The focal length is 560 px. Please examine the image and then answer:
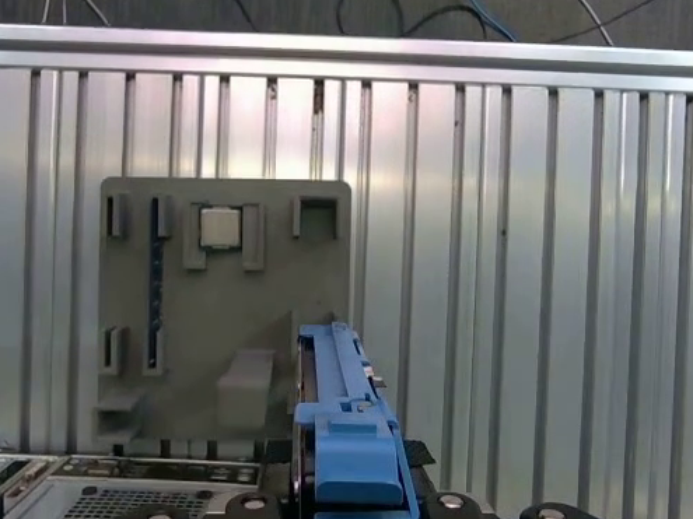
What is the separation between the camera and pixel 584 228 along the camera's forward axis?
487 mm

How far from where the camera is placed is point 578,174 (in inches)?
19.13

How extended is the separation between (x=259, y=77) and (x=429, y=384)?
0.296 m

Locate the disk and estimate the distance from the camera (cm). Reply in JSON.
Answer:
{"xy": [346, 448], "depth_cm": 12.3}

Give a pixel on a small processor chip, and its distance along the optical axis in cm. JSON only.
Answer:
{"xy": [220, 228], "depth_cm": 44.4}

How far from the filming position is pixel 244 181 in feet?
1.489

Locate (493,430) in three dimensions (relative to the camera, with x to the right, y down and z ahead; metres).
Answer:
(0.125, 0.146, 0.484)

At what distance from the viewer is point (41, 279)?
0.450 m

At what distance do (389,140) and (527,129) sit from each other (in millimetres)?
118

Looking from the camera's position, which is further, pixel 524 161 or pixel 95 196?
pixel 524 161

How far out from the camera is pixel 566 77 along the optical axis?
1.581 feet

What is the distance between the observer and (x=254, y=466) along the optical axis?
451mm

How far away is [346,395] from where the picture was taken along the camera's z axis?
0.167 meters

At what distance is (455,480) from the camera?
48.1 centimetres

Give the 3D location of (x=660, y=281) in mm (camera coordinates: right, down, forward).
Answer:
(268, 19, 493)

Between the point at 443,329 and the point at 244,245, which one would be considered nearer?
the point at 244,245

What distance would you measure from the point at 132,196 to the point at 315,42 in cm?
20.0

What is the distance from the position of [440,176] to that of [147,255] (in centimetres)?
25.3

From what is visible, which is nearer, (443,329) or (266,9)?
(443,329)
